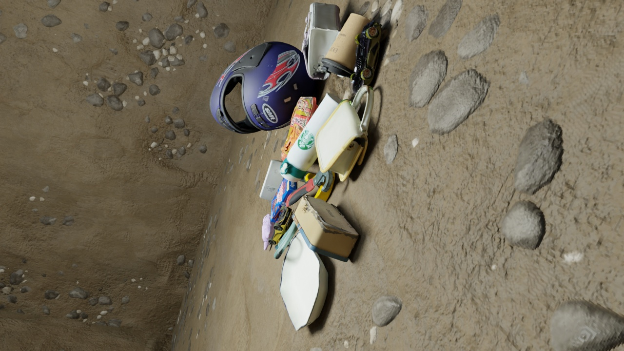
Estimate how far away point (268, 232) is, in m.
1.369
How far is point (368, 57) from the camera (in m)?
0.937
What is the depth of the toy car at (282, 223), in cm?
123.7
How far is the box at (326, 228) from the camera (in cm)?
87.1
